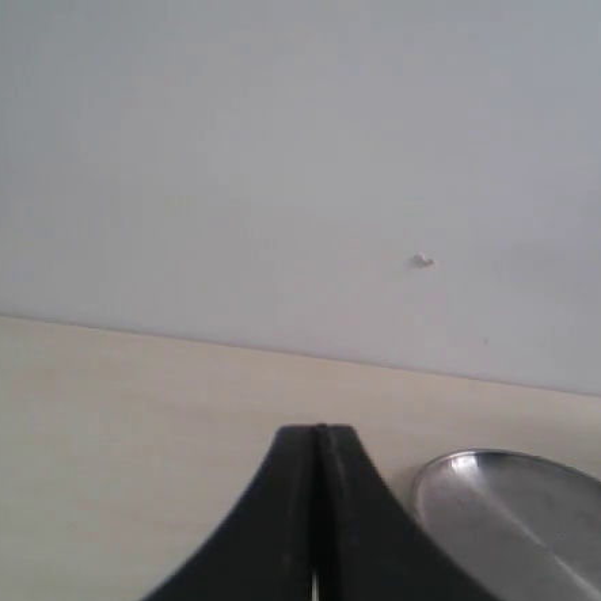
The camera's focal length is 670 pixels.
(1) how far to strafe and how far to raise or lower to aim at the plate located at 562,541
Measure in inches.
Solution: 6.8 in to the right, then 10.1 in down.
(2) Would moving the gripper 20 in in its pointing direction leave it still before the plate located at 562,541? Yes or no?
Solution: No.
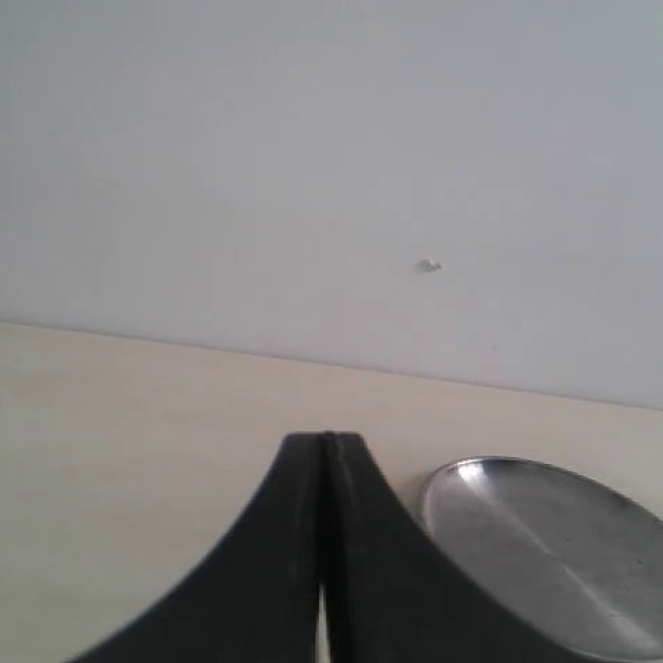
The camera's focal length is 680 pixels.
(3) how far to strafe and how far to raise or lower to aim at the plate located at 573,568
Measure in inches.
Solution: 6.6 in to the right, then 10.1 in down.
(4) Would moving the gripper 7.6 in in its pointing direction leave it still before the plate located at 573,568? Yes or no?
Solution: Yes.
